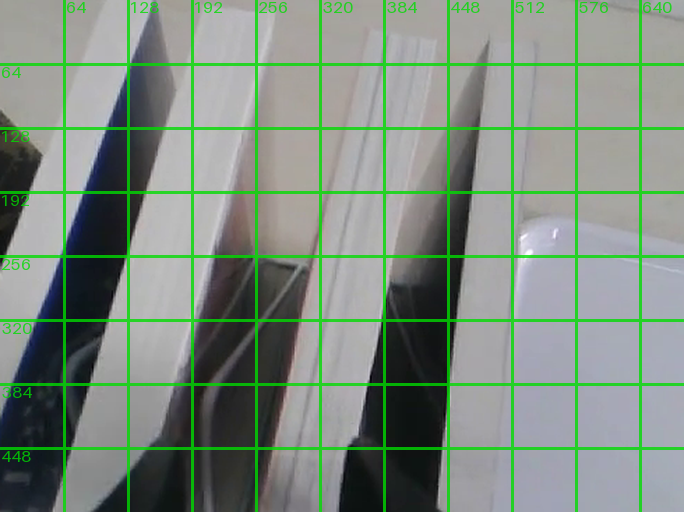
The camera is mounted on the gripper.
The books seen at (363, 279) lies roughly 4.6cm from the fingertips.
